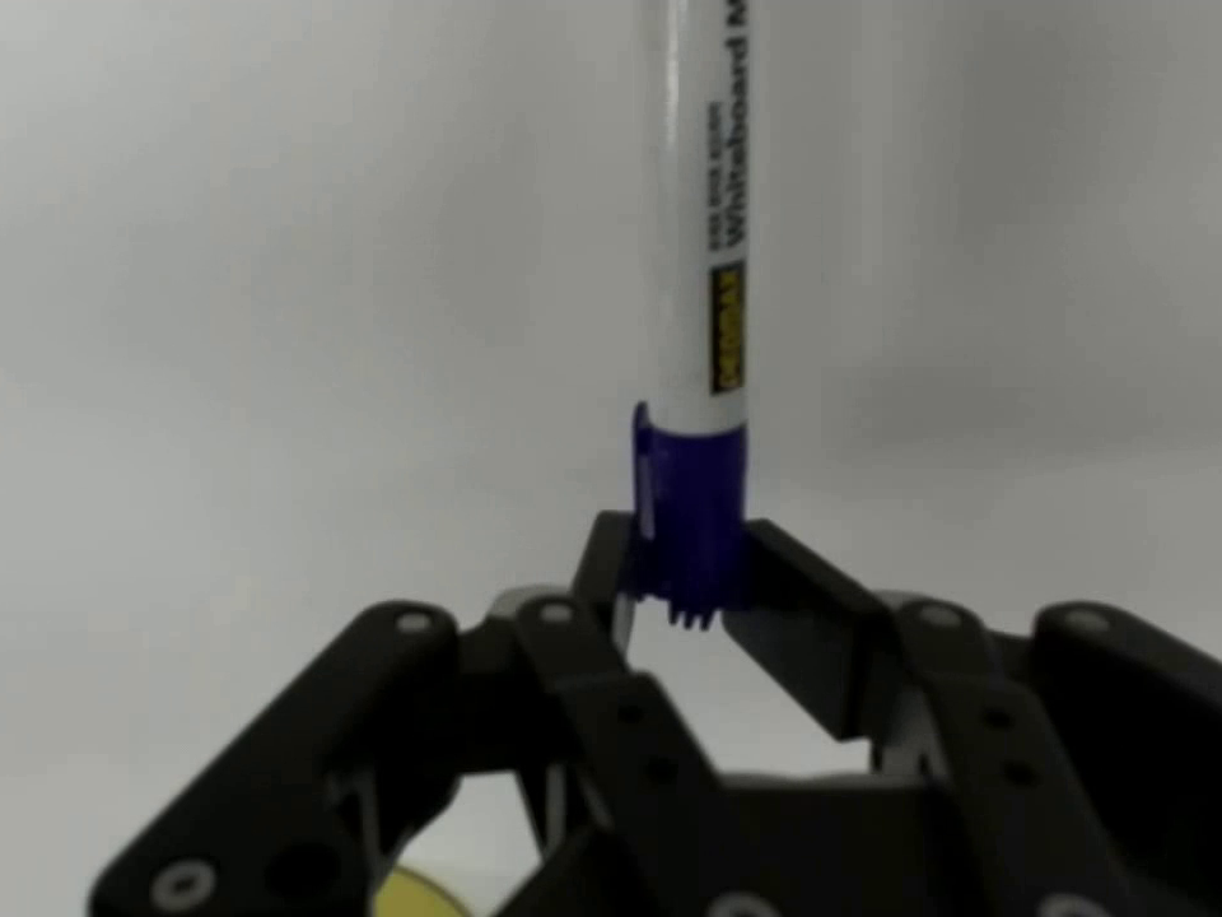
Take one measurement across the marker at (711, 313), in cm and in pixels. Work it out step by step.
Real span ≈ 1.4 cm
Edges: (651, 312), (745, 314)
Span in pixels = √((745 - 651)² + (314 - 312)²) = 94 px
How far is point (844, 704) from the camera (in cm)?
10.7
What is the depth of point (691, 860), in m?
0.075
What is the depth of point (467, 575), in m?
0.261
